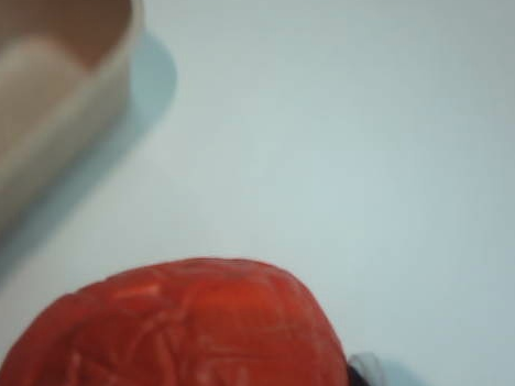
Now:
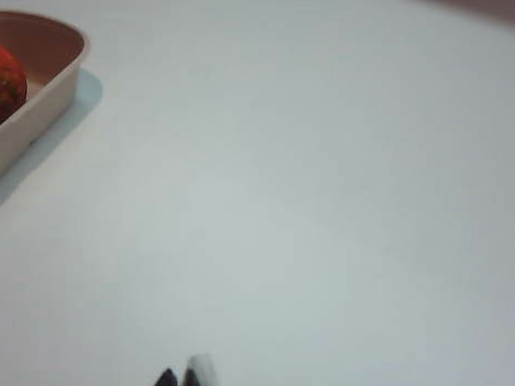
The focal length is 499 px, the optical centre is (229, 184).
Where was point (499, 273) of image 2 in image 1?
out of view
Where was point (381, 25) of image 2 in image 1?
out of view
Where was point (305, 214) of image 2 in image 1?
out of view
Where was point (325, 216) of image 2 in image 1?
out of view
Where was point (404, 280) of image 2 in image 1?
out of view
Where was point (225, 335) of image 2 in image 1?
out of view
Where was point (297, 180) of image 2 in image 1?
[485, 375]
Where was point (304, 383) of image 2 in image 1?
out of view
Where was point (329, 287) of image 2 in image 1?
out of view
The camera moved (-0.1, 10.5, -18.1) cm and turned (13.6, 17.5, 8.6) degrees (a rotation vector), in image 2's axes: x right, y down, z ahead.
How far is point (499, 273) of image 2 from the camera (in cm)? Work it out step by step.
Same point in image 1: out of view, so can't triangulate
Depth ≈ 32.0 cm
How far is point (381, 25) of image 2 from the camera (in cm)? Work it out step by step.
Same point in image 1: out of view, so can't triangulate
Depth ≈ 53.1 cm
